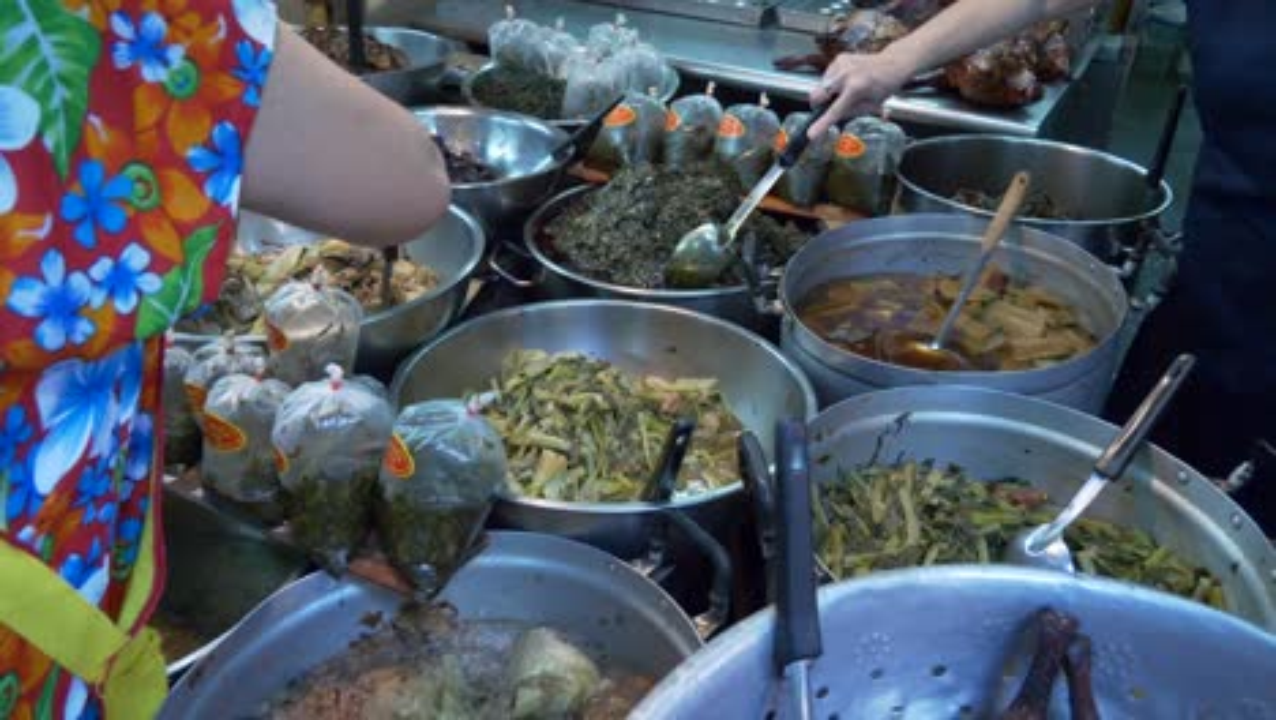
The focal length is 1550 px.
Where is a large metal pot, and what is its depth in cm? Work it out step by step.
Position in the image: (625, 350)
Edge pixels: (396, 377), (811, 415)
Apparent span = √((811 − 396)² + (415 − 377)²) = 417 px
Real span ≈ 44.4 cm
Distance from the camera = focal length × real span ÷ apparent span = 1550 × 44.4 ÷ 417 = 165.0 cm
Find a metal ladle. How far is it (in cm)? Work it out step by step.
Position in the image: (1100, 475)
Edge pixels: (1029, 565), (1192, 358)
Apparent span = √((1192 − 1029)² + (565 − 358)²) = 263 px
Real span ≈ 22.7 cm
Distance from the camera = focal length × real span ÷ apparent span = 1550 × 22.7 ÷ 263 = 133.8 cm
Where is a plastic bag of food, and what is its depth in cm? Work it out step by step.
Position in the image: (331, 462)
Edge pixels: (325, 565), (336, 366)
Apparent span = √((336 − 325)² + (565 − 366)²) = 199 px
Real span ≈ 17.2 cm
Distance from the camera = focal length × real span ÷ apparent span = 1550 × 17.2 ÷ 199 = 134.0 cm
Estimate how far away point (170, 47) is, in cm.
94.3
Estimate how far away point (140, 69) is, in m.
0.94
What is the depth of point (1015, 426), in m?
1.44
